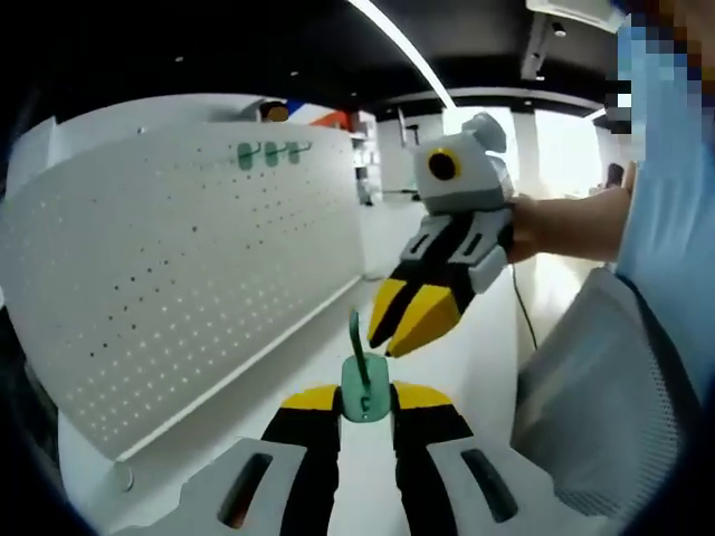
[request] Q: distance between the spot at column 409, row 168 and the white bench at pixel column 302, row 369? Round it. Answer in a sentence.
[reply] The straight-line distance between the spot at column 409, row 168 and the white bench at pixel column 302, row 369 is 518cm.
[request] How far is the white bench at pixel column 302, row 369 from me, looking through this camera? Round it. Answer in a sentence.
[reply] The white bench at pixel column 302, row 369 lies at roughly 33cm from the camera.
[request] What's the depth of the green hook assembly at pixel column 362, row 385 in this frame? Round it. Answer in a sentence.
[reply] The green hook assembly at pixel column 362, row 385 appears at a camera distance of 10cm.
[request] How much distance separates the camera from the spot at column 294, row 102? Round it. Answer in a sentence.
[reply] Relative to the camera, the spot at column 294, row 102 sits at a depth of 313cm.
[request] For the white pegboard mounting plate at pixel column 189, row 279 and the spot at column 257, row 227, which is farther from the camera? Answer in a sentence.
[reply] When the white pegboard mounting plate at pixel column 189, row 279 and the spot at column 257, row 227 are compared by camera distance, the farther is the spot at column 257, row 227.
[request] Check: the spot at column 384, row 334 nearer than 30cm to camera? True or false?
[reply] True.
